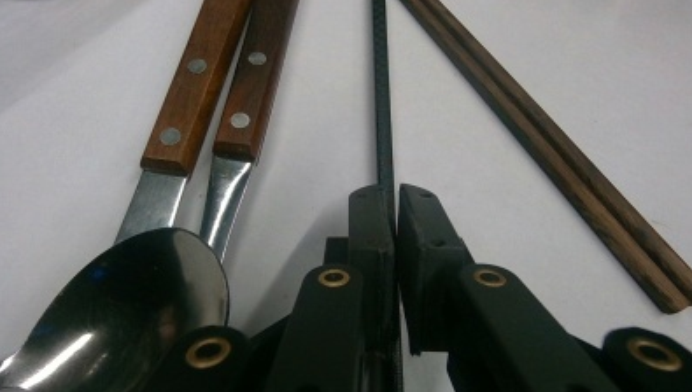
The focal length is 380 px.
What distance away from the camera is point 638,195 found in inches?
5.22

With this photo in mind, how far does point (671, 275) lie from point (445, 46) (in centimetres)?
11.1

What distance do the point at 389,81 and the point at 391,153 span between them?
0.116 ft

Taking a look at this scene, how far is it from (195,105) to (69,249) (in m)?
0.052

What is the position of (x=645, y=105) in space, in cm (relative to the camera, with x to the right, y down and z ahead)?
(12.6, -3.8, 15.5)

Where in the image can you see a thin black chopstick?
(382, 97)

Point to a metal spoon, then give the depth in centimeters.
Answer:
(134, 289), 7.4 centimeters

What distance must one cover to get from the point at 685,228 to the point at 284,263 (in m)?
0.137

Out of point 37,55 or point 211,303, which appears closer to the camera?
point 211,303

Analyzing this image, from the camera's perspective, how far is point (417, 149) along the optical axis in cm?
13.1

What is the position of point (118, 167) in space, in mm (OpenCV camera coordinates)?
(-69, -9, 116)

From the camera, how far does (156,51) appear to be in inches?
5.47

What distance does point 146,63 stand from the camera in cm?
13.6

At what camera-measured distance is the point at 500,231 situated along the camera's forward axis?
120 millimetres

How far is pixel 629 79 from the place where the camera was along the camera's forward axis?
161 mm

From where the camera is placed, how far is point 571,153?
0.131 m

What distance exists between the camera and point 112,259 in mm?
74

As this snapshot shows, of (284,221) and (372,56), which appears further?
(372,56)

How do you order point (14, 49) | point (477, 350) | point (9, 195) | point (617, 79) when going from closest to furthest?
point (477, 350) → point (9, 195) → point (14, 49) → point (617, 79)
